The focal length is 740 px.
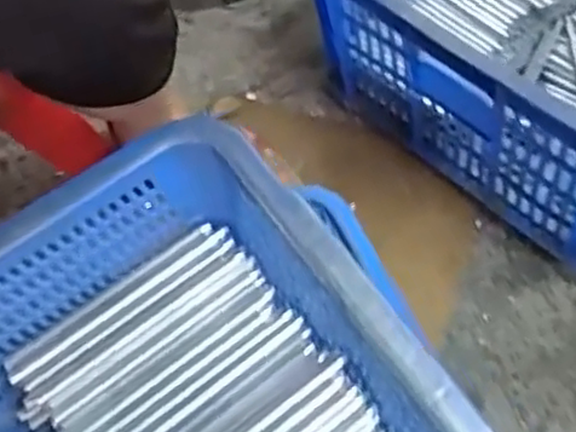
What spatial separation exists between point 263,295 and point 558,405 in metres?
0.392

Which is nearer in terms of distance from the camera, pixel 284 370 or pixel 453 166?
pixel 284 370

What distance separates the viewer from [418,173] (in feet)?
2.754

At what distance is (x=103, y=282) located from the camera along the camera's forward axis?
509 mm

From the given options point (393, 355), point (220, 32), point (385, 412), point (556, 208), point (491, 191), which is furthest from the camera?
point (220, 32)

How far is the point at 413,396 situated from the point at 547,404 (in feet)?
1.354

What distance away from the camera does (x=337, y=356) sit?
0.459 m

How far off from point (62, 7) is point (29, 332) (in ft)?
0.668

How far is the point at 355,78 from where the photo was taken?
2.781 ft

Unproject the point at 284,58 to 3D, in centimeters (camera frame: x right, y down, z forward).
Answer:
(-0.4, -20.0, 93.6)

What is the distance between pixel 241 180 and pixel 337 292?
8.9 cm

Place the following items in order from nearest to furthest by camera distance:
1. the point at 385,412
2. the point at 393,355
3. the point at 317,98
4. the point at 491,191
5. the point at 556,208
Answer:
the point at 393,355, the point at 385,412, the point at 556,208, the point at 491,191, the point at 317,98

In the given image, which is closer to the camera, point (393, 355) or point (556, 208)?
point (393, 355)

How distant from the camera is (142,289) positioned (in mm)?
519

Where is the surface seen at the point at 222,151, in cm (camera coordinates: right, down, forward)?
(-3.8, -3.9, 44.9)

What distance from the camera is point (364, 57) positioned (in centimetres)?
78.3

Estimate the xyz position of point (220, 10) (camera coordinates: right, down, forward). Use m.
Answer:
(-0.091, -0.280, 1.007)

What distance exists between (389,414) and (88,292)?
208mm

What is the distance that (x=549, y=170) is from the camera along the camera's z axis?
653 mm

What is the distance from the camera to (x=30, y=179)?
3.055ft

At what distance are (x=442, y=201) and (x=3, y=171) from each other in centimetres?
52.0

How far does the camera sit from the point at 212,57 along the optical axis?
0.962 metres

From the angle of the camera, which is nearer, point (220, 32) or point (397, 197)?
point (397, 197)
